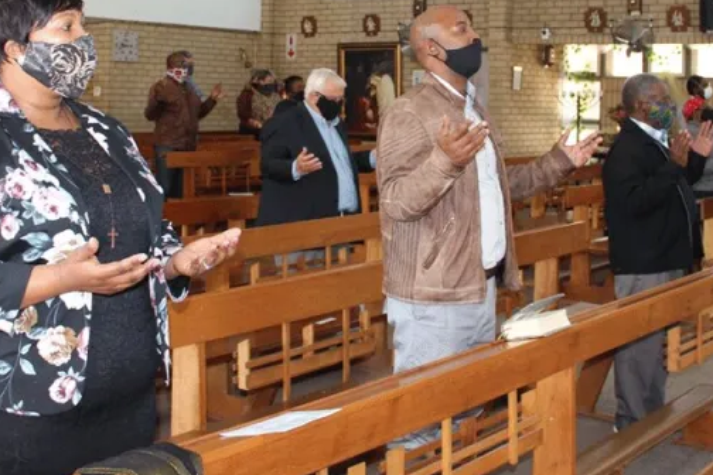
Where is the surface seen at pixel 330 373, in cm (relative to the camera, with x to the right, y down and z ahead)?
(-15, 80, 746)

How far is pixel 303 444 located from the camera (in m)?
2.80

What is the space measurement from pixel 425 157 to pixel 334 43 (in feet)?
55.3

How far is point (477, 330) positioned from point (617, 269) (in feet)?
6.93

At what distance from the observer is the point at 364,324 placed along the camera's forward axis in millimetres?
5922

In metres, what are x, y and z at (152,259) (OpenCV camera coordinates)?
(-0.44, 0.05, 2.76)

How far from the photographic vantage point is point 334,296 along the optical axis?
5.09m

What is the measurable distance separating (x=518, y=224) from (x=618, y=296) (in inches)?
161

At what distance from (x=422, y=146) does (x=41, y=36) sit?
1.60 metres

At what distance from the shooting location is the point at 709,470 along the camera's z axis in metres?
5.45

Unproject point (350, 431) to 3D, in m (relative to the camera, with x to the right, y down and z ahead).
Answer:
(-0.01, 0.45, 2.98)

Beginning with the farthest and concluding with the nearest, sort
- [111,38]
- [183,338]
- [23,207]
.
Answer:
[111,38] > [183,338] > [23,207]

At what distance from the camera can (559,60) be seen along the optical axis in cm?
1909

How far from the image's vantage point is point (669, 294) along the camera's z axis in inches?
195

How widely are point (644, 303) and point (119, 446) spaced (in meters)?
2.46

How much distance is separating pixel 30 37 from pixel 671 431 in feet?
11.9

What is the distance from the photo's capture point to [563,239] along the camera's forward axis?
694 centimetres

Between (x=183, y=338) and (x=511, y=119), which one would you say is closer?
(x=183, y=338)

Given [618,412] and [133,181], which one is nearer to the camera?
[133,181]

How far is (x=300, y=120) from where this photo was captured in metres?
7.30

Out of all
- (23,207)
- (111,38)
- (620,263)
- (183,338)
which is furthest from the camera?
(111,38)

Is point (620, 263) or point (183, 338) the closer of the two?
point (183, 338)

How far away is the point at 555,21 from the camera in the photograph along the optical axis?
716 inches
